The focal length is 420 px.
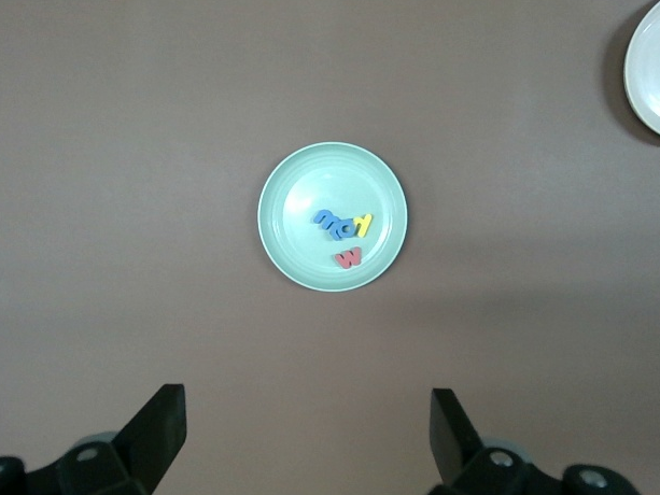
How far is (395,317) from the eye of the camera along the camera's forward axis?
59.2 cm

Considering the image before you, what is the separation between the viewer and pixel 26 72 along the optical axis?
0.582 meters

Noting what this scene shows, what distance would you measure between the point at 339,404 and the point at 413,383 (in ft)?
0.367

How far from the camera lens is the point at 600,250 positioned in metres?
0.576

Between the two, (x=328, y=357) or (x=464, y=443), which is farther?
(x=328, y=357)

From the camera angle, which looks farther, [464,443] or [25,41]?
[25,41]

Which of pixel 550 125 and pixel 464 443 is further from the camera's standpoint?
pixel 550 125

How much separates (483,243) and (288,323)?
298 millimetres

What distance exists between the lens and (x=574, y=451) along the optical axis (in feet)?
1.970

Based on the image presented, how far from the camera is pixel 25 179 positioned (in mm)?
593

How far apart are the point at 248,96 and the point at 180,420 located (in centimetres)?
50.9

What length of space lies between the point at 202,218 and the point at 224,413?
11.29 inches

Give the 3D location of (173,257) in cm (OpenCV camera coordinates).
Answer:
(-22.2, 1.5, 59.5)

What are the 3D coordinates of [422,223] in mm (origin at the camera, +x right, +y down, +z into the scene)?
(129, -34, 581)

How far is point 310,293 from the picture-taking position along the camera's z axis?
593 mm

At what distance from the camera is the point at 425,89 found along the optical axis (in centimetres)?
56.7

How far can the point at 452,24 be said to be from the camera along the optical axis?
22.01 inches

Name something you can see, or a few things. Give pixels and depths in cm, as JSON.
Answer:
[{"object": "cream plate", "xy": [655, 64], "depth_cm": 54.1}, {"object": "green plate", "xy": [300, 186], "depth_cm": 57.6}]
